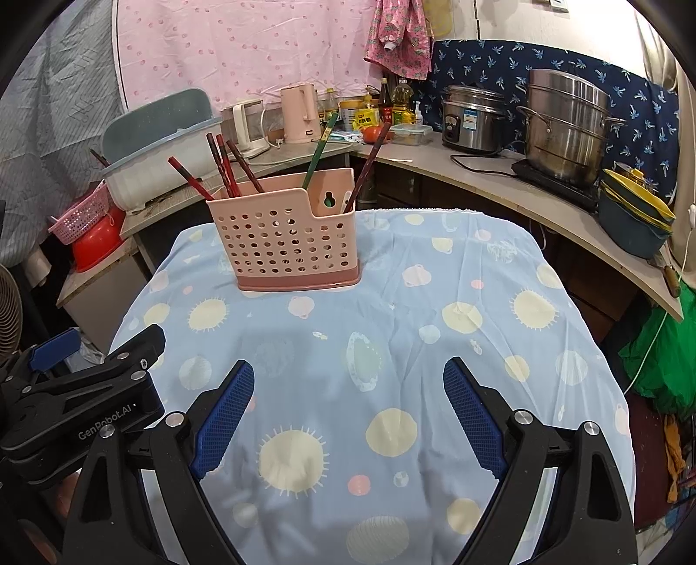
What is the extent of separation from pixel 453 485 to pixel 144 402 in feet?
0.746

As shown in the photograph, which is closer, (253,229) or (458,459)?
(458,459)

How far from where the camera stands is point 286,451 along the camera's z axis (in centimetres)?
21.0

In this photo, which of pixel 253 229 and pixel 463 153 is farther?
pixel 463 153

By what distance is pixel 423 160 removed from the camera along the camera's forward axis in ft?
2.442

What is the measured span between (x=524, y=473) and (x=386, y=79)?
1392 mm

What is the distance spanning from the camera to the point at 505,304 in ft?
1.030

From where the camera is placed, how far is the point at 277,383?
266mm

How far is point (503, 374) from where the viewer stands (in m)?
0.242

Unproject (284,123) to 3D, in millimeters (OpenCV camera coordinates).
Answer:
(-264, -679, 907)

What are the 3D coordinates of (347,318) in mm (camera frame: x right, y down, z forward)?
(-3, 31, 326)

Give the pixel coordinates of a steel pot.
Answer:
(564, 125)

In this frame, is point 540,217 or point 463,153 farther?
point 463,153

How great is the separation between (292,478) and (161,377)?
212 mm

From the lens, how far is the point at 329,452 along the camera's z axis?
0.687 feet

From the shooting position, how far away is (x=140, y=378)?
0.077 meters

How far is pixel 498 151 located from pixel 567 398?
93.4cm

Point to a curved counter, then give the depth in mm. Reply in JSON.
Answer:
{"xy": [541, 195], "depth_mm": 554}

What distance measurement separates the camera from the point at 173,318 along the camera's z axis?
34.6 cm
